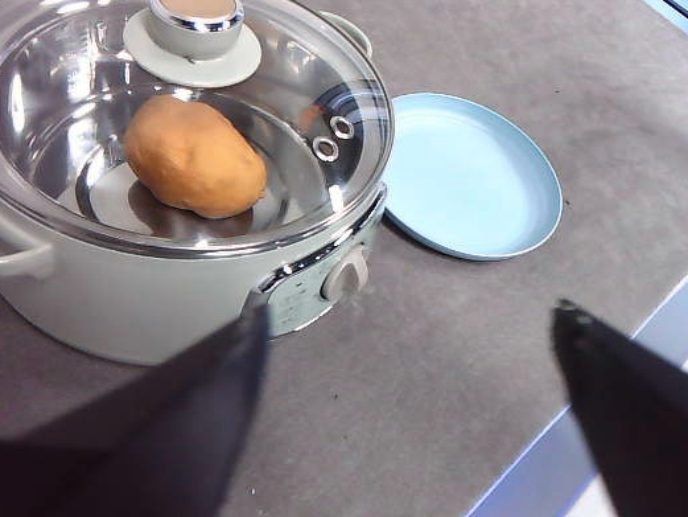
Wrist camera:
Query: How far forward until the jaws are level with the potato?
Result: 0.229 meters
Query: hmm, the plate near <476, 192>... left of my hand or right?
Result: Right
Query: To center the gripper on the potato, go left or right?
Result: Left
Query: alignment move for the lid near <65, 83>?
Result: Left: 0.217 meters, up: 0.008 meters
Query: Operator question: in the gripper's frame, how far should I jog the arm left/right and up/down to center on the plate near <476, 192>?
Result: Right: 0.059 meters, down: 0.118 meters
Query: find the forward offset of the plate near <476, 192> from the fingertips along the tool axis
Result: 0.416 meters
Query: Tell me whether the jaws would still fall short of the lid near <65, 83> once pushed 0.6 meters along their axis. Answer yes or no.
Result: No
